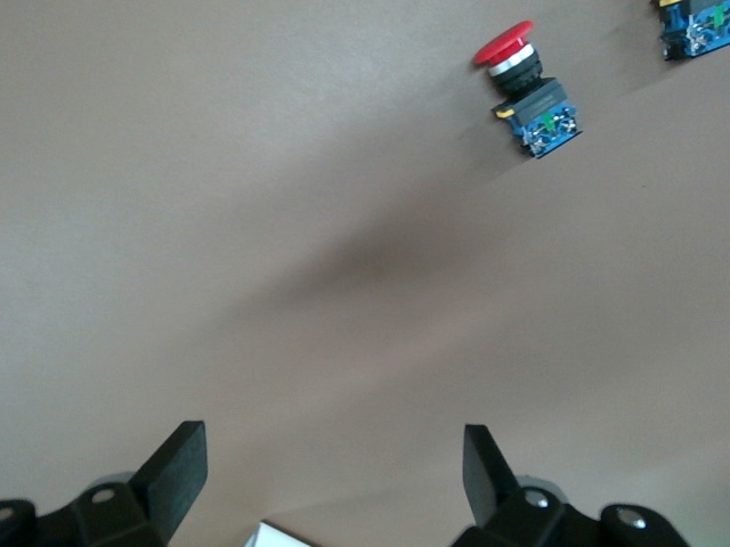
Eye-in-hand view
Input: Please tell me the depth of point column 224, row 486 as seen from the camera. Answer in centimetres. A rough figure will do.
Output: Looks like 42 cm.
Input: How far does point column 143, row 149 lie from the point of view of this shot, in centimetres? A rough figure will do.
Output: It's 32 cm away.
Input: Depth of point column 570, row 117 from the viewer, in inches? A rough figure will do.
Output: It's roughly 11 in from the lens.
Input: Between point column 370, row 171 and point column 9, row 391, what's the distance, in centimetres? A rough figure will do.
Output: approx 38 cm
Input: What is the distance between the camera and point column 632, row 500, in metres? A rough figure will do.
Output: Maybe 0.42 m.
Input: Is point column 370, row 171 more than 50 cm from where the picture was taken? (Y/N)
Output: N
